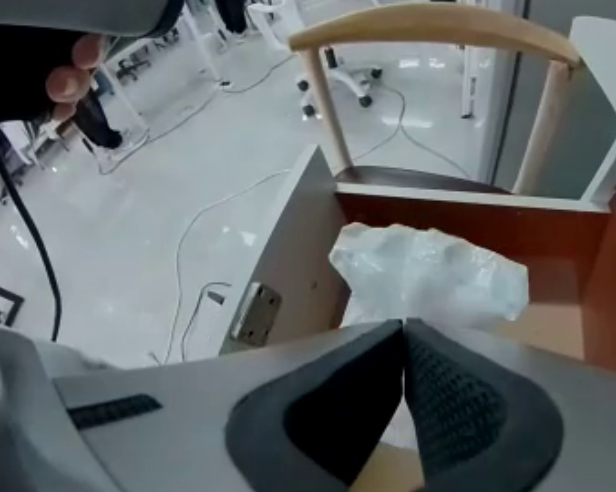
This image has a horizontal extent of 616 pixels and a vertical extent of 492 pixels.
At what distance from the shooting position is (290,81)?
65.12 inches

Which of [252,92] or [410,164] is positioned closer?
[410,164]

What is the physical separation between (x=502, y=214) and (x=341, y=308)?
209mm

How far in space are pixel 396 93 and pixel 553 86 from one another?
125.9cm

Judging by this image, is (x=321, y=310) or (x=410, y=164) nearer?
(x=321, y=310)

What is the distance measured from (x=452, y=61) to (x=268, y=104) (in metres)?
1.19

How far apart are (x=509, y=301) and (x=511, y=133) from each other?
65.4 centimetres

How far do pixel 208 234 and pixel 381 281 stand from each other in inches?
45.71

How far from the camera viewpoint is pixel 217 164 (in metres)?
1.42

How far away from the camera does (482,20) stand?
20.8 centimetres

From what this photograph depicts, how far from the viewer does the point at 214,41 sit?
2.60m

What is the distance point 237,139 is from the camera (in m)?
1.49

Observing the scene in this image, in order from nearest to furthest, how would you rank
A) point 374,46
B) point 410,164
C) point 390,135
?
point 410,164 → point 390,135 → point 374,46

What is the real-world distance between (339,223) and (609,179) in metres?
0.27

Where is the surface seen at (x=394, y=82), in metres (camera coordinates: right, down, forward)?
(0.444, -0.917, 1.318)

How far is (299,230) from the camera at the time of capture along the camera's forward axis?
0.24m

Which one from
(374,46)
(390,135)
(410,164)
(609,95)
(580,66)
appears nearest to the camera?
(609,95)

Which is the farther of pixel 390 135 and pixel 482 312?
pixel 390 135

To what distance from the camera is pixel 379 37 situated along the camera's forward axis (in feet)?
0.99

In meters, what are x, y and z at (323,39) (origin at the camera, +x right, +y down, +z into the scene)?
(0.004, -0.283, 0.321)

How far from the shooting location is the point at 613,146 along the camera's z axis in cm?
11.5

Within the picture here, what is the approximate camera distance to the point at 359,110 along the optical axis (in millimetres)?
1287

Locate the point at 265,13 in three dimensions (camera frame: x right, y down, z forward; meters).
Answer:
(-0.262, -0.977, 0.983)
